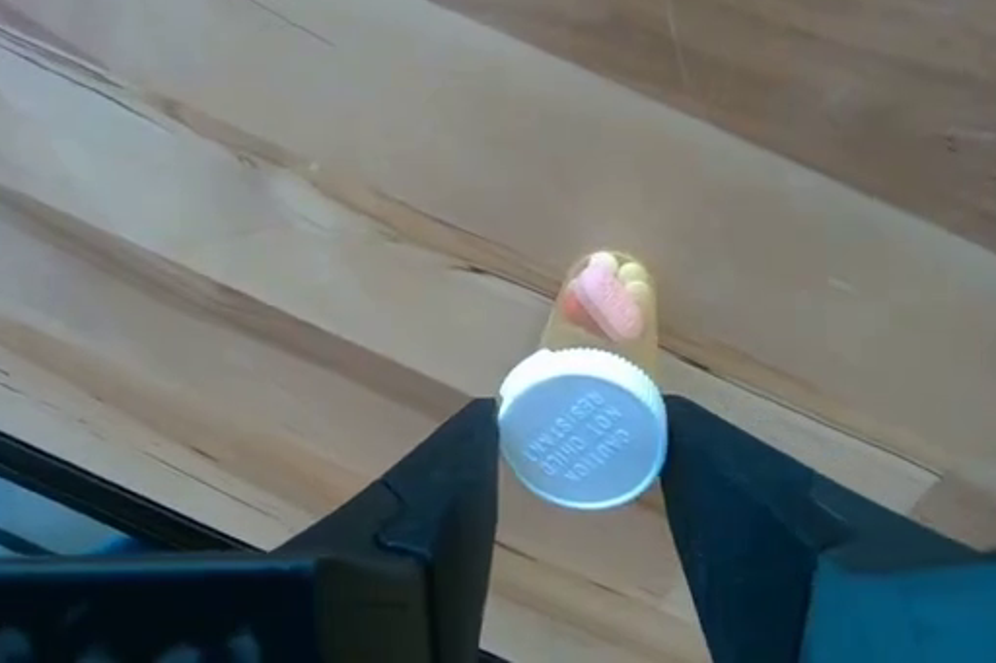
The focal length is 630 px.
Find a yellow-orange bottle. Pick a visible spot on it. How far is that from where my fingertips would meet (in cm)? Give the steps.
Where the fingertips would meet: pixel (590, 422), depth ~ 10.9 cm
Yellow-orange bottle: pixel (582, 413), depth ~ 9.2 cm
Ahead = object depth - fingertip depth = 9.2 - 10.9 = -1.7 cm
Right of the fingertips ~ -0.3 cm
Down from the fingertips ~ -0.4 cm
Total distance = sqrt(ahead**2 + right**2 + down**2) = sqrt((-1.7)**2 + (-0.3)**2 + (-0.4)**2) = 1.8 cm
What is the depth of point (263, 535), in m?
0.212
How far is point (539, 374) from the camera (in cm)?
9.2
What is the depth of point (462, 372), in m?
0.170
